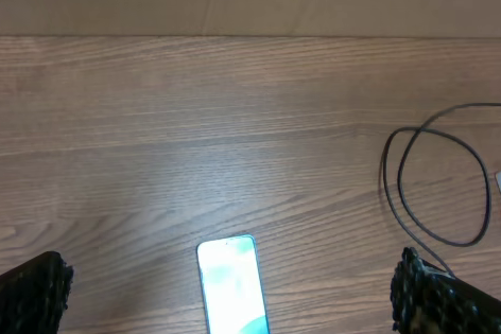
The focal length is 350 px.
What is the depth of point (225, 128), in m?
0.497
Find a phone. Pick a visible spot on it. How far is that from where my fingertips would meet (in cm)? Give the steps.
Where the fingertips would meet: pixel (232, 272), depth ≈ 9.5 cm
Phone: pixel (226, 256), depth ≈ 44.3 cm
Forward = object depth − fingertip depth = 44.3 − 9.5 = 34.8 cm
Right of the fingertips ≈ -1.1 cm
Down from the fingertips ≈ 10.2 cm
Straight-line distance = √(forward² + right² + down²) = √(34.8² + (-1.1)² + 10.2²) = 36.3 cm
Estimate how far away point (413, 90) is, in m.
0.591
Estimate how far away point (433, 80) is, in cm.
60.7
